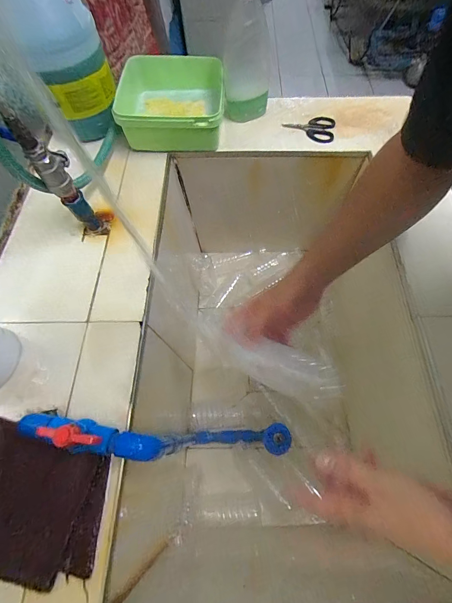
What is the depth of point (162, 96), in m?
0.567
